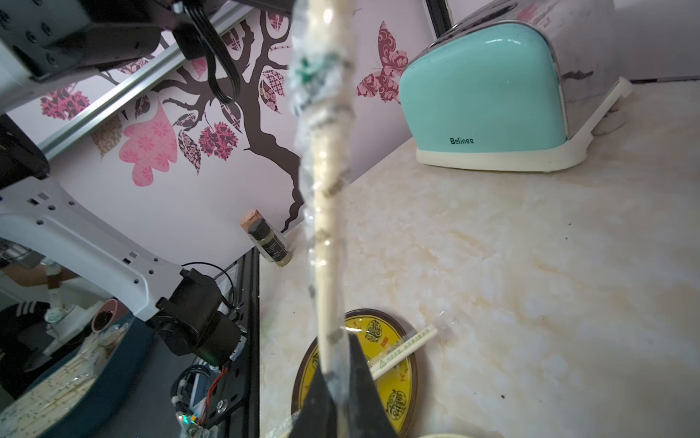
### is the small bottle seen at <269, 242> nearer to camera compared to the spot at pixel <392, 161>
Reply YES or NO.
YES

